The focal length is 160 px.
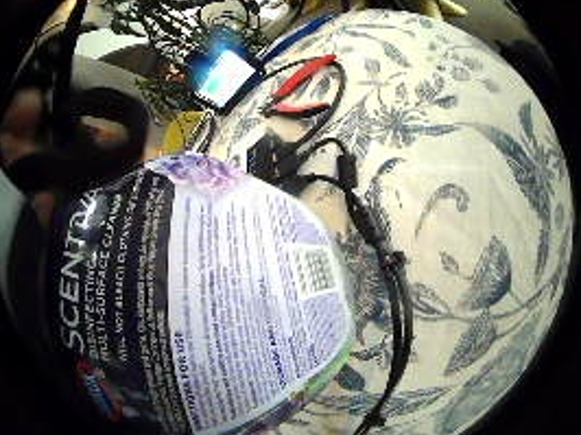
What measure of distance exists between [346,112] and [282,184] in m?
0.094

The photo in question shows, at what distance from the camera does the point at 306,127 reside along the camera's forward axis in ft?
0.534

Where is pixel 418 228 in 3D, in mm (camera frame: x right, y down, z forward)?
(80, 8, 88)

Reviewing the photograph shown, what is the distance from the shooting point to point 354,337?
0.099 meters

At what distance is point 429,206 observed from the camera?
0.085 meters

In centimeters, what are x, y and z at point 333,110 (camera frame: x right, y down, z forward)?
(4.3, -10.5, 14.0)

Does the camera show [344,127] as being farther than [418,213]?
Yes

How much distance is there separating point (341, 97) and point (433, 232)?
0.148 m

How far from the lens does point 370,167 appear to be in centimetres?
11.4

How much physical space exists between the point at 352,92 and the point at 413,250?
152 mm

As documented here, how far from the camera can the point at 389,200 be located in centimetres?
10.2

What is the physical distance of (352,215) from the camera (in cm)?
11.1

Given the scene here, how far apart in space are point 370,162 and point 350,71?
0.406 ft

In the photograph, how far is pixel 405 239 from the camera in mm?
92

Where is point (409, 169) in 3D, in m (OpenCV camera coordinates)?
(0.083, -0.031, 0.095)

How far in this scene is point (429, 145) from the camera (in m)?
0.087

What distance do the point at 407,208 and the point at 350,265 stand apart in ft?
0.180

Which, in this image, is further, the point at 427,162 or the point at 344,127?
the point at 344,127

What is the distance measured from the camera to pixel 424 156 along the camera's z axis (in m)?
0.089

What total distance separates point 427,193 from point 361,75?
139mm
